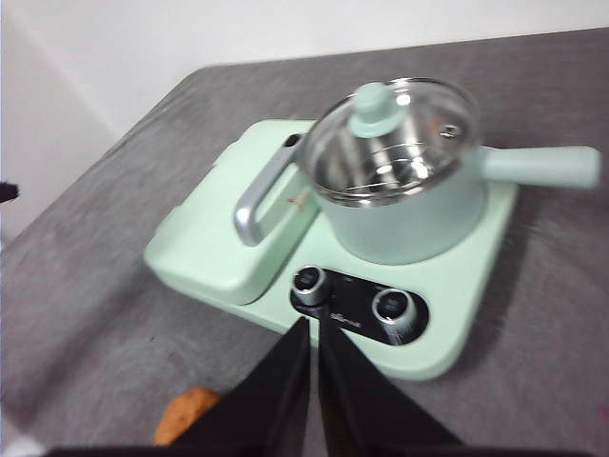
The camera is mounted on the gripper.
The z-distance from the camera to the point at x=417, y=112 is 15.3 in.
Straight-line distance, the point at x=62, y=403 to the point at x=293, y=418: 20.7 in.
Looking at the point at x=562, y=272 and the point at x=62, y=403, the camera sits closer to the point at x=562, y=272.
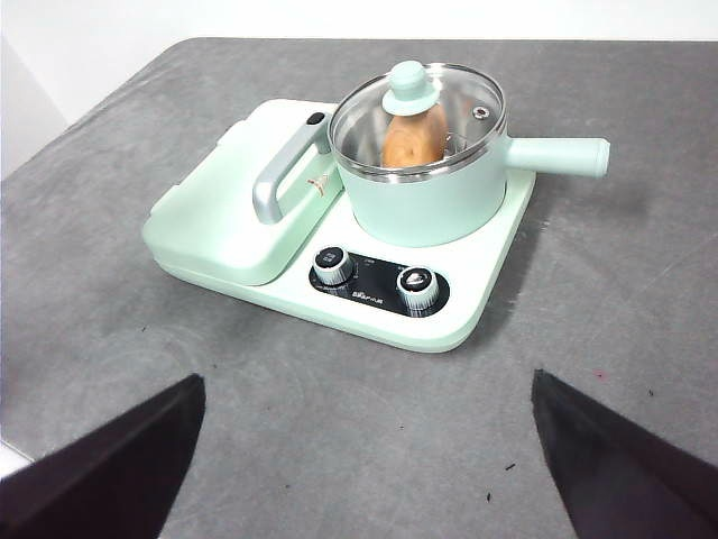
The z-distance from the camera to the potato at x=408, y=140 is 17.3 in.
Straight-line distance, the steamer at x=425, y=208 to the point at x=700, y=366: 9.7 in.
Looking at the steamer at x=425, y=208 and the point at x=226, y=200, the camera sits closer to the steamer at x=425, y=208.
